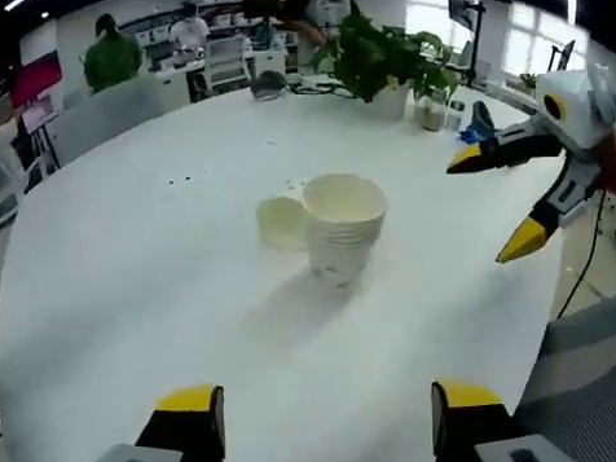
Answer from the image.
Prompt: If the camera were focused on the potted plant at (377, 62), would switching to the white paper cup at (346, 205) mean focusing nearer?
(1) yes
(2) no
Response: (1) yes

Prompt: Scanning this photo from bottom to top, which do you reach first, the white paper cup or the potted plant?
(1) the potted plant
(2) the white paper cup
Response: (2) the white paper cup

